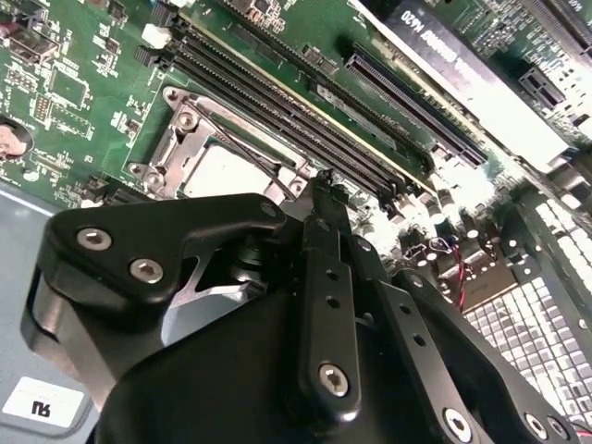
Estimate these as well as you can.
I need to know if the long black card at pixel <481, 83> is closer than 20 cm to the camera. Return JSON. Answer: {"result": true}
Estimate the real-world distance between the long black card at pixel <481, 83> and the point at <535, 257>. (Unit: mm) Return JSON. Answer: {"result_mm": 148}
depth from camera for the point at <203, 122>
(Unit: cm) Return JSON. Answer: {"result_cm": 18.4}
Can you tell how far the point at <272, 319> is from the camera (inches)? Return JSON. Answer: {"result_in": 3.1}
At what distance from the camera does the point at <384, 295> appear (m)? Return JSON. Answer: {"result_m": 0.093}
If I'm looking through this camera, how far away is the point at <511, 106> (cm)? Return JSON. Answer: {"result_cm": 10.5}
